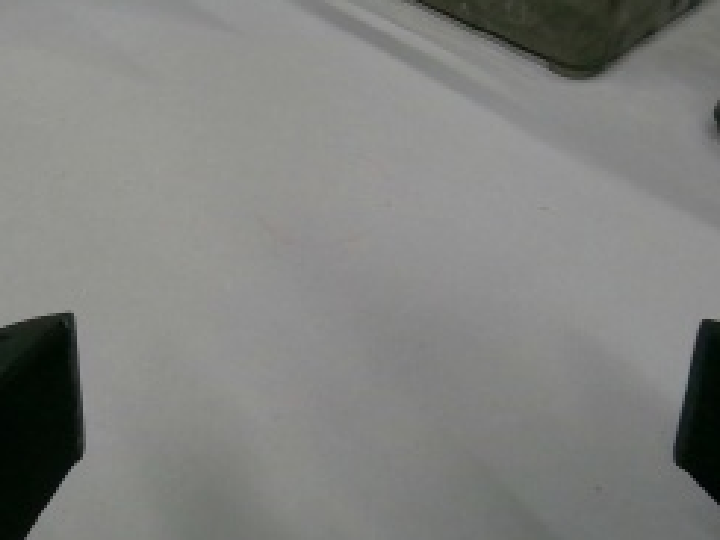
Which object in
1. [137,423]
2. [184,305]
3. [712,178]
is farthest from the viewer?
[712,178]

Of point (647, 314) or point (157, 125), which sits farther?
point (157, 125)

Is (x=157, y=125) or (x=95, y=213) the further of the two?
(x=157, y=125)

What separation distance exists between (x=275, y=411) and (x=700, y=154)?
139 millimetres

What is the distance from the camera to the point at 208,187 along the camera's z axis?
0.613 ft

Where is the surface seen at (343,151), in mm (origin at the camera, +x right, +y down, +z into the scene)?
(-5, -35, 194)

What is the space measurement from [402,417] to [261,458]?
31mm

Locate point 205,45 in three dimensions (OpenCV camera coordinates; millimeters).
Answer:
(-58, -84, 237)

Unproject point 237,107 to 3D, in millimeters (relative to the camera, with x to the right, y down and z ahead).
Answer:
(-41, -54, 211)

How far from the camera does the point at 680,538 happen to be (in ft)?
0.393

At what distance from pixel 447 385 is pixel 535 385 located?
19 millimetres

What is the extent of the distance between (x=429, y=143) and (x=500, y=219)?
0.036 meters

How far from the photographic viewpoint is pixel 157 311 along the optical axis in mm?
158

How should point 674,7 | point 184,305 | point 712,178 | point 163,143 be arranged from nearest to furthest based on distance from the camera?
point 184,305 < point 712,178 < point 163,143 < point 674,7

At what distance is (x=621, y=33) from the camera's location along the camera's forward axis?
0.684 feet

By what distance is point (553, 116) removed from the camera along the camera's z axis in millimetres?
201

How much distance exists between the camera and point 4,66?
23.6cm

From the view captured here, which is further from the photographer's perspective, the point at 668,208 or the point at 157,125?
the point at 157,125

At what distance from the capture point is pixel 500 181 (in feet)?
0.601

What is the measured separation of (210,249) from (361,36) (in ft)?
0.360

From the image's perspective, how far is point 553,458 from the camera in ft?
0.429

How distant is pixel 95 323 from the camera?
0.511 feet

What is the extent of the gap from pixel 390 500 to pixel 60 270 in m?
0.107
